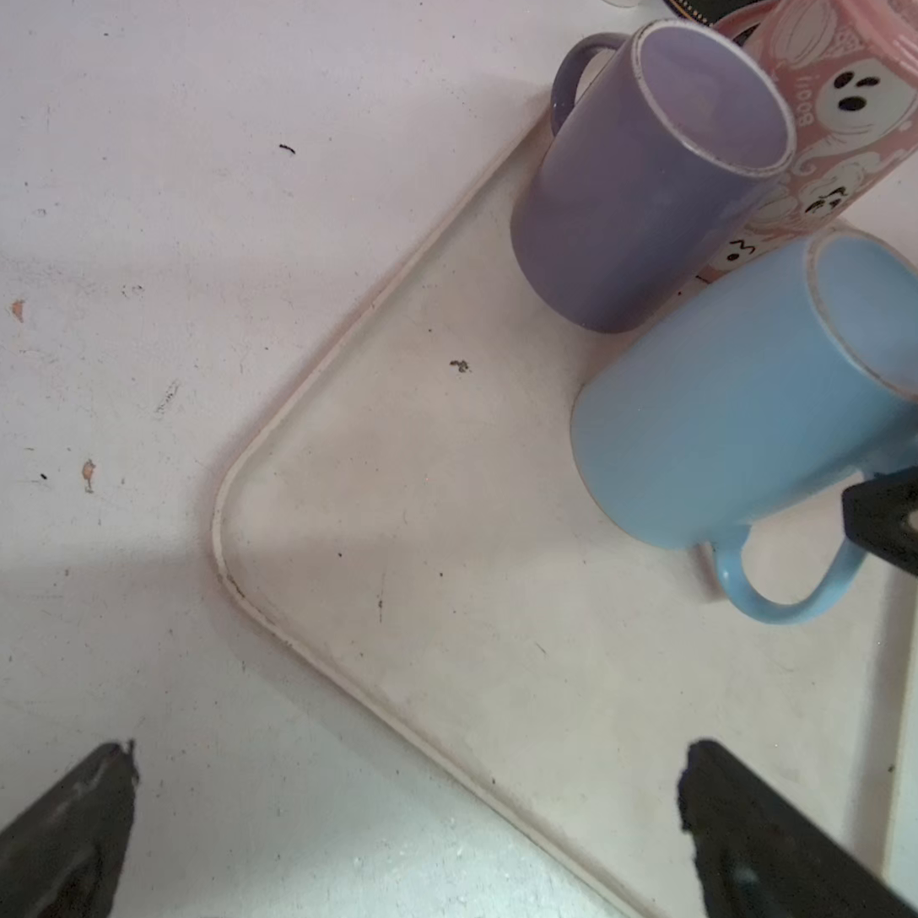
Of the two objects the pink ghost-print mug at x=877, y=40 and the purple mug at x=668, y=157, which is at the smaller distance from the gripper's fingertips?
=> The purple mug.
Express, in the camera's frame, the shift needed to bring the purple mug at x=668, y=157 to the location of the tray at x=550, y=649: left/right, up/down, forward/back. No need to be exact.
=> Left by 4 centimeters, down by 17 centimeters and forward by 1 centimeter.
